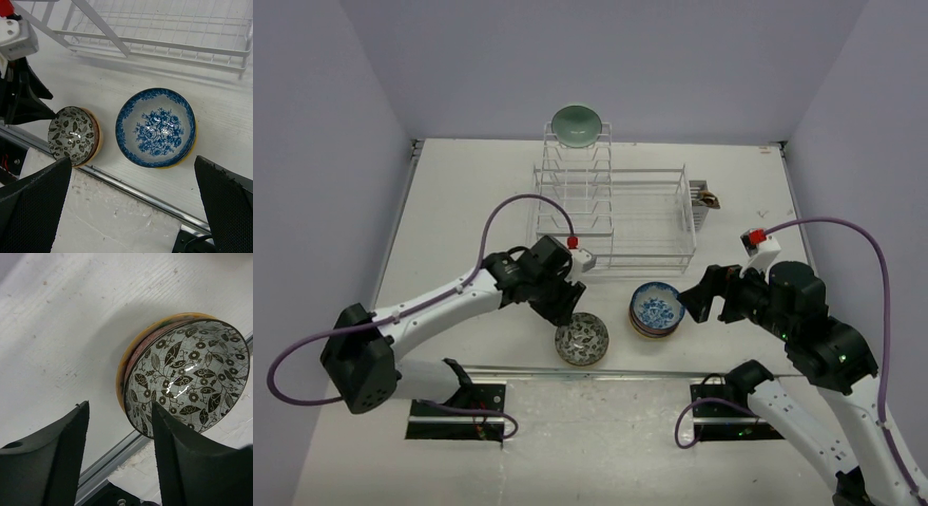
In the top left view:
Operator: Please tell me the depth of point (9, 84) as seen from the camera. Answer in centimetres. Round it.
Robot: 30 cm.
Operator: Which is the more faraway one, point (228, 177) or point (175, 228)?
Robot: Point (175, 228).
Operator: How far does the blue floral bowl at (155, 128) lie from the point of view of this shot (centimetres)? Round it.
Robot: 33 cm.
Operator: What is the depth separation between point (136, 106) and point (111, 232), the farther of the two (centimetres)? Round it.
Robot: 7 cm.
